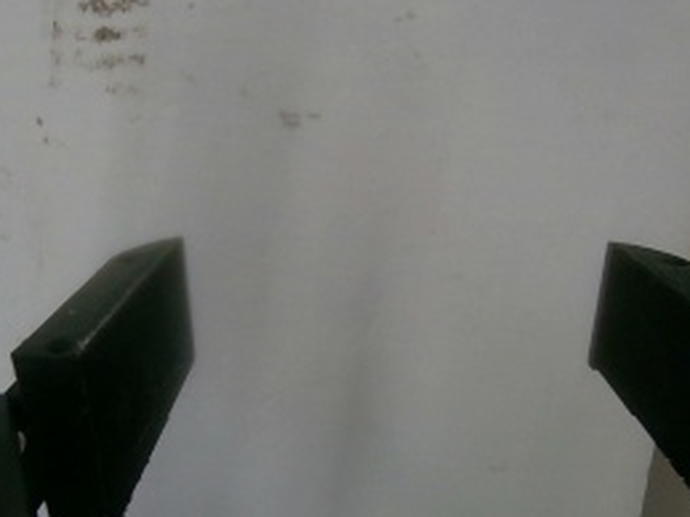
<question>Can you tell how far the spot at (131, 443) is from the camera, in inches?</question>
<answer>3.3 inches</answer>
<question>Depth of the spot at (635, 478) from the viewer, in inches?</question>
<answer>9.3 inches</answer>
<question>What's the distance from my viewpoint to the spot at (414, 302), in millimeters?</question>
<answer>232 millimeters</answer>
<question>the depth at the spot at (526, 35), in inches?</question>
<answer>8.7 inches</answer>
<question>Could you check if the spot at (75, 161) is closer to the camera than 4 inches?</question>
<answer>No</answer>
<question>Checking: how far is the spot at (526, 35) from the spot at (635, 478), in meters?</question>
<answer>0.181 meters</answer>
